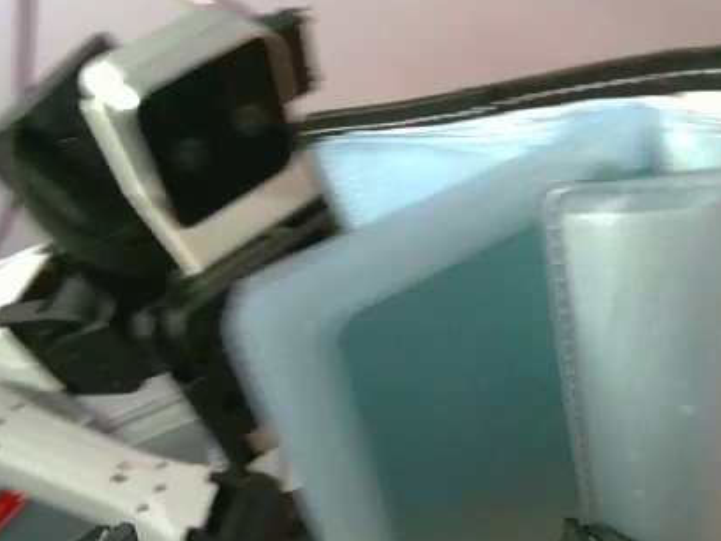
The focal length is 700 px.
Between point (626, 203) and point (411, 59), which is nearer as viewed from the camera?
point (626, 203)

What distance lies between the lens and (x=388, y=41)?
63.3 cm

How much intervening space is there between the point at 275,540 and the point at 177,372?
1.144 ft

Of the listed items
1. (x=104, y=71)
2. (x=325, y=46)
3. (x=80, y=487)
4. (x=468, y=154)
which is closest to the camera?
(x=468, y=154)

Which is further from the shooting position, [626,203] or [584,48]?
[584,48]

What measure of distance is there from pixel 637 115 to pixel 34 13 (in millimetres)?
595

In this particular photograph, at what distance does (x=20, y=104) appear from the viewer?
9.62 inches

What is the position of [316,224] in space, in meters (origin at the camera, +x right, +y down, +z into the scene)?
(-0.013, -0.013, 0.199)

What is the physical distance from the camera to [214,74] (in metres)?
0.17

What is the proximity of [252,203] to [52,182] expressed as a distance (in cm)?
9.3

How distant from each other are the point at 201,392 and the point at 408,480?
123 millimetres

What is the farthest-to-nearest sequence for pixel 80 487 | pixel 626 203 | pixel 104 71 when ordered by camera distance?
pixel 80 487, pixel 104 71, pixel 626 203

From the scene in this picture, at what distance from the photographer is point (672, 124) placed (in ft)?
0.29

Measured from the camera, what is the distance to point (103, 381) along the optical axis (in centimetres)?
31.8

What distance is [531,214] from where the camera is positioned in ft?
0.27

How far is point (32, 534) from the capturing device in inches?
30.22

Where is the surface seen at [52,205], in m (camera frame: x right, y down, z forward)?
(-0.110, -0.023, 0.245)

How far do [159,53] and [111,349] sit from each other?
0.17 m

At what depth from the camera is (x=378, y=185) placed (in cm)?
13.3

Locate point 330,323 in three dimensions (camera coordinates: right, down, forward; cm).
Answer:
(-0.3, 0.6, 7.6)

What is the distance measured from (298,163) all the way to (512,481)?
0.12m

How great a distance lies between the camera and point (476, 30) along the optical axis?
2.096 feet
